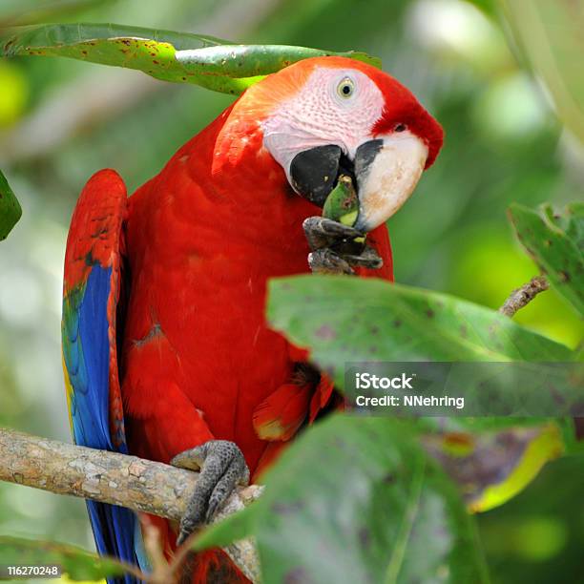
Camera-to-scarlet macaw at (215, 275) range in inches? No need to be exact.
about 40 inches
How much farther than the surface at (556, 249) is the surface at (282, 366) from the camera in inches? No need to be exact.
about 14 inches
Is the gap between the camera and the green nut in beak at (343, 202) smaller than 30 inches?
no
The green nut in beak at (343, 202) to the scarlet macaw at (215, 275), how far in inches? No need to be exact.
about 4 inches
Would the surface at (380, 152) be more than 20 inches from the camera in this shot?
yes
Less than 82 inches between the lens and the surface at (332, 134)?
yes
